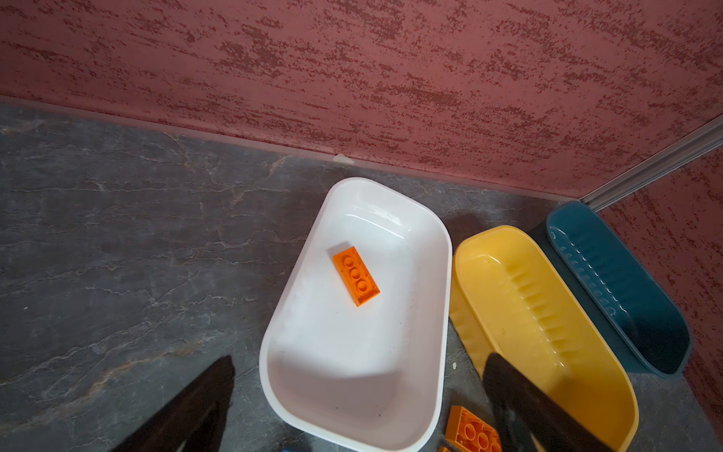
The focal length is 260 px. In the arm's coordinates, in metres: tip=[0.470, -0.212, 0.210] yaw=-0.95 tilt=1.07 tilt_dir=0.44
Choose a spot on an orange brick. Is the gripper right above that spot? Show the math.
Orange brick: at (350, 266)
Where the gripper would land: (297, 389)
Offset right in the image ≈ 0.049 m
Offset up in the image ≈ 0.121 m
Image right, in the arm's axes = (cos(yaw), sin(yaw)) = (cos(-0.95), sin(-0.95)) = (0.582, -0.813)
Image up, in the arm's axes = (-sin(yaw), cos(yaw)) = (0.813, 0.582)
Move = offset right × image right + offset up × image up = 0.049 × (0.582, -0.813) + 0.121 × (0.813, 0.582) = (0.127, 0.031) m
New position = tip + move = (0.470, -0.212) + (0.127, 0.031) = (0.597, -0.181) m
Distance to move = √(0.127² + 0.031²) = 0.131 m
Lined up (within 0.02 m)? 0.131 ≥ 0.02, so no
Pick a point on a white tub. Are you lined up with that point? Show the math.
White tub: at (352, 364)
Where the gripper would land: (297, 389)
Offset right in the image ≈ 0.057 m
Offset up in the image ≈ 0.022 m
Image right, in the arm's axes = (cos(yaw), sin(yaw)) = (cos(-0.95), sin(-0.95)) = (0.582, -0.813)
Image up, in the arm's axes = (-sin(yaw), cos(yaw)) = (0.813, 0.582)
Move = offset right × image right + offset up × image up = 0.057 × (0.582, -0.813) + 0.022 × (0.813, 0.582) = (0.051, -0.034) m
New position = tip + move = (0.470, -0.212) + (0.051, -0.034) = (0.521, -0.246) m
Distance to move = √(0.051² + (-0.034)²) = 0.061 m
Lined up (within 0.02 m)? 0.061 ≥ 0.02, so no
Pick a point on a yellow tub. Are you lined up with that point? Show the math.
Yellow tub: at (518, 314)
Where the gripper would land: (297, 389)
Offset right in the image ≈ 0.309 m
Offset up in the image ≈ 0.086 m
Image right, in the arm's axes = (cos(yaw), sin(yaw)) = (cos(-0.95), sin(-0.95)) = (0.582, -0.813)
Image up, in the arm's axes = (-sin(yaw), cos(yaw)) = (0.813, 0.582)
Move = offset right × image right + offset up × image up = 0.309 × (0.582, -0.813) + 0.086 × (0.813, 0.582) = (0.250, -0.201) m
New position = tip + move = (0.470, -0.212) + (0.250, -0.201) = (0.720, -0.413) m
Distance to move = √(0.250² + (-0.201)²) = 0.321 m
Lined up (within 0.02 m)? 0.321 ≥ 0.02, so no
